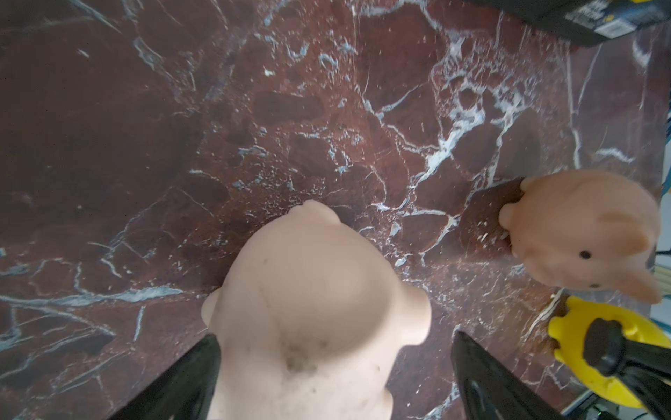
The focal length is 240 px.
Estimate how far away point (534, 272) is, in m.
0.239
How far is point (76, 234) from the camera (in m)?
0.138
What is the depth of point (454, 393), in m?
0.277
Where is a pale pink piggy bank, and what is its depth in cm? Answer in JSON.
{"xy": [581, 223], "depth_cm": 20.5}
